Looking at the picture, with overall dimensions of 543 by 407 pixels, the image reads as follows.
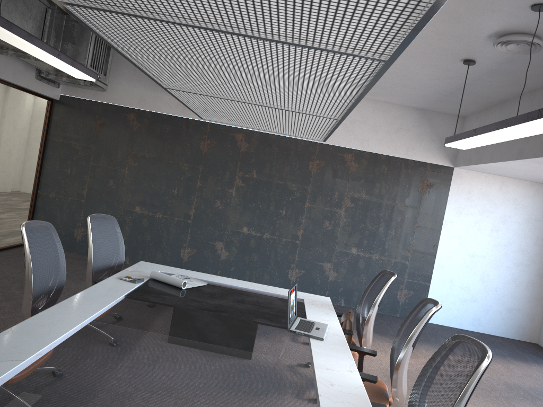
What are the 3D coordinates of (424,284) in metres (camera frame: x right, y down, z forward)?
(2.48, 1.31, 7.61)

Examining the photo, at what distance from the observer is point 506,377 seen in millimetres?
5589

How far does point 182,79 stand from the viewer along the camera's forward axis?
3.12 m

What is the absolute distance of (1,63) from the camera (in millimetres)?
6089

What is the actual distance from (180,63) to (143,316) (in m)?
1.60

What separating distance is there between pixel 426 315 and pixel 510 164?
149 inches

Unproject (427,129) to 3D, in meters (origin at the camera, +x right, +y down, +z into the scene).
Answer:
(2.50, -1.18, 7.52)

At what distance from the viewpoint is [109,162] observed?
7708mm

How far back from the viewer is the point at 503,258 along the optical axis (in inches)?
297

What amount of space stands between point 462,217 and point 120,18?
22.2 ft

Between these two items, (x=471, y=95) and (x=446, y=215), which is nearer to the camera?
(x=471, y=95)

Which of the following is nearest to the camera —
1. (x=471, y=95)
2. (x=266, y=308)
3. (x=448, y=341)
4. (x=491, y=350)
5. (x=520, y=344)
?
(x=448, y=341)

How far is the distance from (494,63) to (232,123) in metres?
2.75

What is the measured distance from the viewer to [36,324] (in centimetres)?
256

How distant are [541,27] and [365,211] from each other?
4.21 meters

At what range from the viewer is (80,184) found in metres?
7.73

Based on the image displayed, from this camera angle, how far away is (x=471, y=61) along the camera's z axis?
187 inches

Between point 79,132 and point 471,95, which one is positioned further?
point 79,132

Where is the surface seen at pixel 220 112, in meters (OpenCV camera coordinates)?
(-0.48, -0.86, 4.41)

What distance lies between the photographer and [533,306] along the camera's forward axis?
7567mm

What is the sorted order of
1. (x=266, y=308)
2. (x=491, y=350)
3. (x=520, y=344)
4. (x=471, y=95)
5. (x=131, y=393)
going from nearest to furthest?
1. (x=131, y=393)
2. (x=266, y=308)
3. (x=471, y=95)
4. (x=491, y=350)
5. (x=520, y=344)

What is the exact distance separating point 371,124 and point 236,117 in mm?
3576

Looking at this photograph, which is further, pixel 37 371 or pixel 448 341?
pixel 448 341
